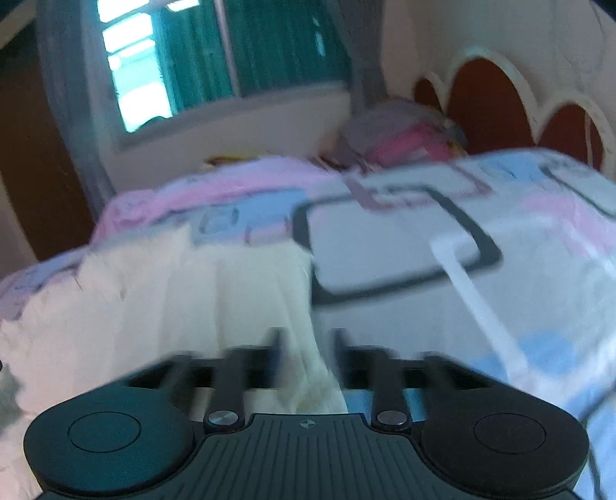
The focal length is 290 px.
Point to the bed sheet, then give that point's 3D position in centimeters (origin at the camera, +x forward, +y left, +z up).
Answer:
(481, 289), at (24.9, -16.9, -2.4)

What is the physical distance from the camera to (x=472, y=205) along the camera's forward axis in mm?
378

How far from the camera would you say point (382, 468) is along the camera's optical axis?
0.138 feet

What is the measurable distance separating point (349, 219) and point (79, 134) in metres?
1.801

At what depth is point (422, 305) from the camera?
250 mm

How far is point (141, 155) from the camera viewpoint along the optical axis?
1496 mm

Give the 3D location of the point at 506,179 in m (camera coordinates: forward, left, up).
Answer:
(0.438, -0.374, 0.163)

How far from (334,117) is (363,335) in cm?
170.4

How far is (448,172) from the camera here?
1.622ft

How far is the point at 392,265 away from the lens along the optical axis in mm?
303

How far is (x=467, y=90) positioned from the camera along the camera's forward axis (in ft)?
3.427

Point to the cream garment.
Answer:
[192,307]

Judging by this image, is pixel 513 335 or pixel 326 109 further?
pixel 326 109

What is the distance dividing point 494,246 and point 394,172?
0.940 ft

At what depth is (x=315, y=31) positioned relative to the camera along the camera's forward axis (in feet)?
4.366

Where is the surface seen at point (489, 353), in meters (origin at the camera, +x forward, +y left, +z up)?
(0.192, -0.144, -0.071)

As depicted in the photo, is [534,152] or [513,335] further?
[534,152]

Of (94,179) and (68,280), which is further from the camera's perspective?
(94,179)

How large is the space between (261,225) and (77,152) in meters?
1.699
